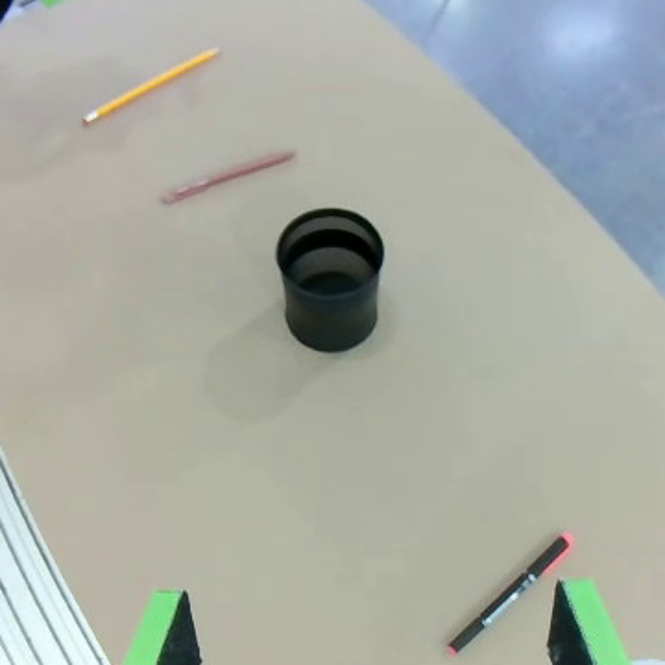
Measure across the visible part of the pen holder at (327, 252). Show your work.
Physical span ≈ 12.1 cm
Edge pixels: (330, 209), (330, 351)
Span in pixels = 351 - 209 = 142 px
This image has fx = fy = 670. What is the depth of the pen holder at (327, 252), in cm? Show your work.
Distance from the camera = focal length * physical span / span in pixels = 670 * 12.1 / 142 = 57.1 cm
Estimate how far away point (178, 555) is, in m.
0.518
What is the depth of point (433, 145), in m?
0.667
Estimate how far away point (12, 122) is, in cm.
67.3
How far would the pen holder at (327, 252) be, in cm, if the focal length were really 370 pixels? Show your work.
Distance from the camera = focal length * physical span / span in pixels = 370 * 12.1 / 142 = 31.5 cm
